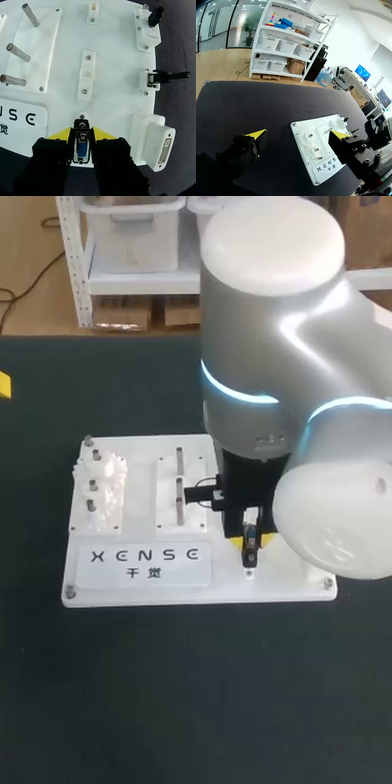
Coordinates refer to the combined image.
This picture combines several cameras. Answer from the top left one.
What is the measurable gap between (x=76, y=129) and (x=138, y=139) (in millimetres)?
68

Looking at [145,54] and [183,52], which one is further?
[183,52]

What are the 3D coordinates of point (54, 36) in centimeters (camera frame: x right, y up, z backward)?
(-5.4, 7.5, -12.5)

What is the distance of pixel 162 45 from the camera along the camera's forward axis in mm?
158

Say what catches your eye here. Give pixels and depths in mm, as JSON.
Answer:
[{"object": "black Ethernet plug", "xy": [169, 74], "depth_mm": 95}, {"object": "white board", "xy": [116, 95], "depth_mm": 142}, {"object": "black USB connector", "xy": [155, 16], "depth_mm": 103}, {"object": "multi-pin plug", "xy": [81, 146], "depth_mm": 101}, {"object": "white multi-pin socket", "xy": [160, 148], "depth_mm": 90}]

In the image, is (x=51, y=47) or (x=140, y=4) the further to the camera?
(x=140, y=4)

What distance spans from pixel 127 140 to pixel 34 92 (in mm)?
131

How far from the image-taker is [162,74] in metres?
0.104

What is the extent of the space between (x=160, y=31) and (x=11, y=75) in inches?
9.30

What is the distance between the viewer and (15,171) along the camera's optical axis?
132 millimetres

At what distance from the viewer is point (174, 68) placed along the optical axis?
16.2cm

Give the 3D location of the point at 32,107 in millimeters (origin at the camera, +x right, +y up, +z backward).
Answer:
(-78, -13, -128)

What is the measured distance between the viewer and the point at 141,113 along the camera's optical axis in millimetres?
144

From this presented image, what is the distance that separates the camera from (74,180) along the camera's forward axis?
0.145 meters

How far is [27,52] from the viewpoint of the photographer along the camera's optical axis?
0.395ft

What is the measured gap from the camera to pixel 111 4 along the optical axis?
138mm

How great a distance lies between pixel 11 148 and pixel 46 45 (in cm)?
15.1
